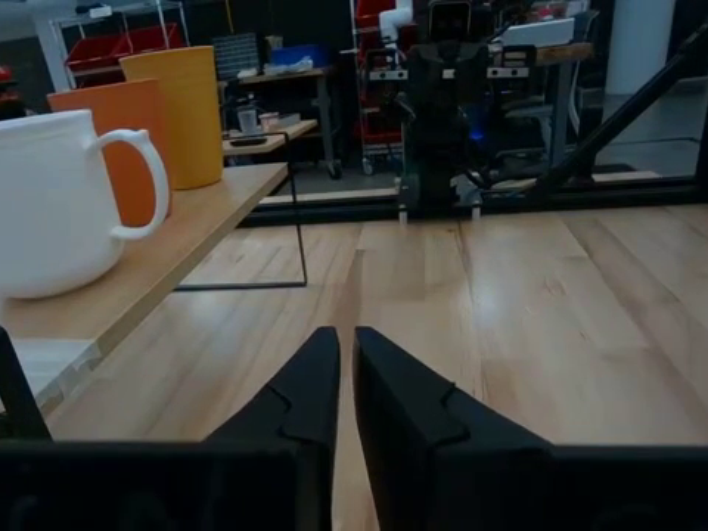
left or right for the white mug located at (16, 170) left
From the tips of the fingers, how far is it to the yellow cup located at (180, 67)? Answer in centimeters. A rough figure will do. 38 centimeters
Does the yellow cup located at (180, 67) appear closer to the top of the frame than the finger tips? yes
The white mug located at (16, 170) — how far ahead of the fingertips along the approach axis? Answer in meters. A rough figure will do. 0.13 meters
